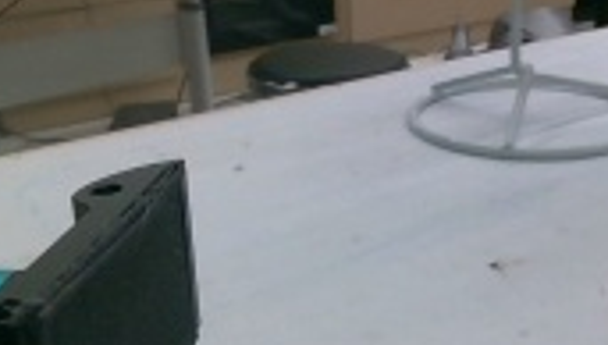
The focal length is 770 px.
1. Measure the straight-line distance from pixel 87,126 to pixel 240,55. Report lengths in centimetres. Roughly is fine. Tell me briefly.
The straight-line distance between pixel 87,126 and pixel 240,55 is 64 centimetres.
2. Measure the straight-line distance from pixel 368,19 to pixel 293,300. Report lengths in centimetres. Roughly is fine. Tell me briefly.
The straight-line distance between pixel 368,19 and pixel 293,300 is 287 centimetres.
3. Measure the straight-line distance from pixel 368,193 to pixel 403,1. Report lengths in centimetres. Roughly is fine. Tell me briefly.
The straight-line distance between pixel 368,193 and pixel 403,1 is 285 centimetres.
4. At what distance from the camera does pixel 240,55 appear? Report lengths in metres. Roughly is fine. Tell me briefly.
Looking through the camera, pixel 240,55 is about 2.96 metres away.
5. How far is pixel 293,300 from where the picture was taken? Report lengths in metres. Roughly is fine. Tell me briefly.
From the lens, pixel 293,300 is about 0.27 metres away.
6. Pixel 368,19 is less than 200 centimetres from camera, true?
no
